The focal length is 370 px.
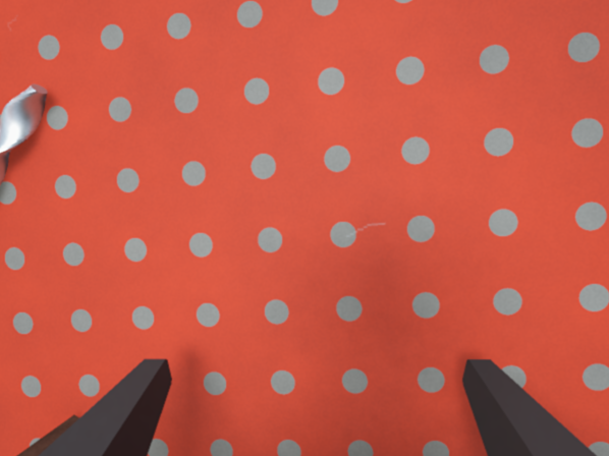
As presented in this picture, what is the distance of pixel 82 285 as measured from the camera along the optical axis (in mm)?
134

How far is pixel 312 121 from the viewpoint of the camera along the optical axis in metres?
0.117

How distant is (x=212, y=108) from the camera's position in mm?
122

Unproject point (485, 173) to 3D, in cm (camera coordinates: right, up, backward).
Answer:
(5.4, 1.6, -11.0)

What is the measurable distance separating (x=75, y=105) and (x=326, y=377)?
12.6cm

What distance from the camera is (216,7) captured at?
120 millimetres

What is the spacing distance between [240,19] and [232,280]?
0.277ft

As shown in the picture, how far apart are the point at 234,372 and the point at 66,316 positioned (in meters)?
0.065

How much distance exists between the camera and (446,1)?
0.109 metres

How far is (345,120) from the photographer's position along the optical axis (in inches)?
4.56

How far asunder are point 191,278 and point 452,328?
8.7 centimetres

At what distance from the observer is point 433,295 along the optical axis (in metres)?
0.114

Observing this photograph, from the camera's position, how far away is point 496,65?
0.108 m

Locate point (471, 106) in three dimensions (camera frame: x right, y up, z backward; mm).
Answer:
(50, 36, -110)

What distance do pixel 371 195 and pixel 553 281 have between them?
60 mm

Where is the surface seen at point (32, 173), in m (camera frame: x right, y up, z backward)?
(-0.097, 0.019, -0.135)

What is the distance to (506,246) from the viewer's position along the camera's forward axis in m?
0.110

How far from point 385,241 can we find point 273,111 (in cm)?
5.5
